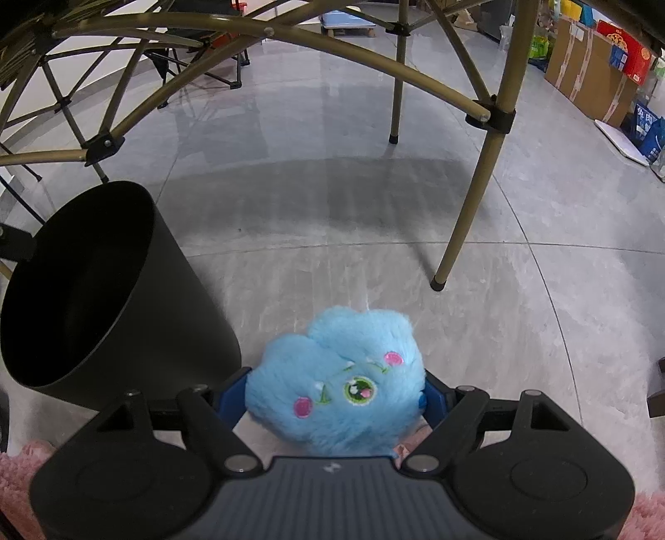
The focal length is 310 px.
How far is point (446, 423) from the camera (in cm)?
7.1
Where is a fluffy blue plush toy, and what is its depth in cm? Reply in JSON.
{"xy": [341, 381], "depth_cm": 11.3}
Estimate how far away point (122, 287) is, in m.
0.356
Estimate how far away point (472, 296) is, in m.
0.478
